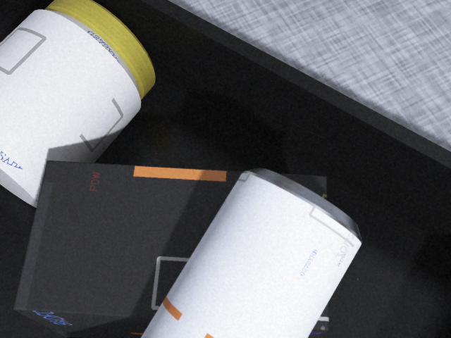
[request] distance the spot at <389, 323> and the jar at <65, 90>
[mm]
[reply] 210
[request] distance the spot at <125, 13> and the spot at <127, 289>
[mm]
[reply] 172
[request] distance the spot at <413, 158> and the spot at <185, 79>
[mm]
[reply] 149
[request] distance the spot at <297, 251> and the spot at <374, 100>
[mm]
[reply] 203
[request] How far into the scene is the jar at <65, 90>, counting from the camera, in mm?
[reply] 273
